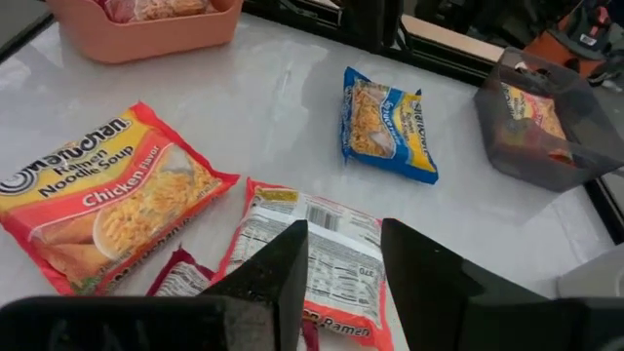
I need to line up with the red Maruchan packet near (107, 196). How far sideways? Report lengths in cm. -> From here, 15.6cm to the left.
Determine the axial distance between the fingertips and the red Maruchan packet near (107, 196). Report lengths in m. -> Around 0.107m to go.
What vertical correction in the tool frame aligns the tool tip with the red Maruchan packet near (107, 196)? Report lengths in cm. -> Move the gripper 3.5cm down.
